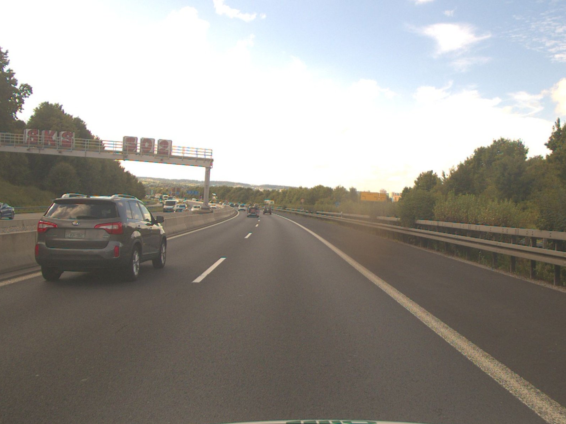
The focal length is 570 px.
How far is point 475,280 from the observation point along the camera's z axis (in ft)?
42.2

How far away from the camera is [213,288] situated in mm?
11127

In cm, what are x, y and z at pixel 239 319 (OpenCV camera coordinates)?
(-60, 143, 800)

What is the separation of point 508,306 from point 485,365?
4004 mm

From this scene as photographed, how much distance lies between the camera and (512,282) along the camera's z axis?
40.7ft

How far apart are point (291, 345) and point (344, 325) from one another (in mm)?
1379

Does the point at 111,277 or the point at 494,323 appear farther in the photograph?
the point at 111,277

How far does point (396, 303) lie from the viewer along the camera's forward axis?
9.48 m

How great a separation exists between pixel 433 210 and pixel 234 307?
17117 millimetres

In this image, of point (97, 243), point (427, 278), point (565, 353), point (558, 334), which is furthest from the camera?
point (427, 278)

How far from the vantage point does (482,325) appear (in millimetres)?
7601

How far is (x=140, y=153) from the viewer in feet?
208

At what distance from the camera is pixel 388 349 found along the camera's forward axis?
6.33 m

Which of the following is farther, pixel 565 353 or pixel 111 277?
pixel 111 277

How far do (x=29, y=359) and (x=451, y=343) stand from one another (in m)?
4.59

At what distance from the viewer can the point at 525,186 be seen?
66.3 metres

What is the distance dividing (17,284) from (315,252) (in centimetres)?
1207

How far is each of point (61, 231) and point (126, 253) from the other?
2000mm

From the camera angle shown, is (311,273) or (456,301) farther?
(311,273)

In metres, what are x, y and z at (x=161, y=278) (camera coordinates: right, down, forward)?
(-2.66, 1.39, 12.61)

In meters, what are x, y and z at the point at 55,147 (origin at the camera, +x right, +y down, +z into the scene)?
(-24.78, -6.74, 63.17)

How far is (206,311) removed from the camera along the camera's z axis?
8.72 metres

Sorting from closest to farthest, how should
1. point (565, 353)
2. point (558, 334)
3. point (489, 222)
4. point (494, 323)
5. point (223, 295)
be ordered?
point (565, 353) → point (558, 334) → point (494, 323) → point (223, 295) → point (489, 222)
